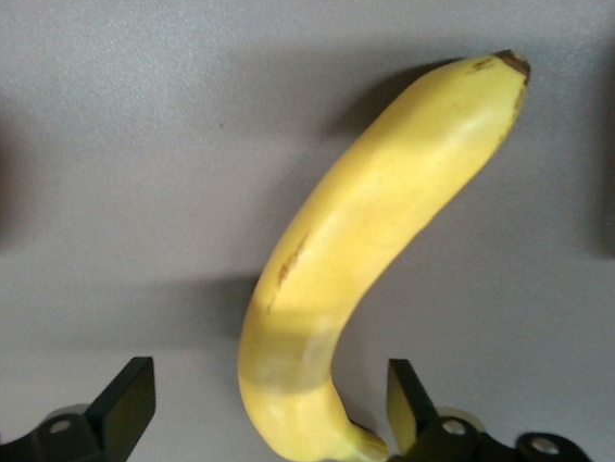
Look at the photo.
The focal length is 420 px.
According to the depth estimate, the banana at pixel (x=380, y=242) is 5.6 in from the camera.
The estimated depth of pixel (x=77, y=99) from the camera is 6.3 in.
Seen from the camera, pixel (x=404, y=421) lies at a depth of 5.1 in.
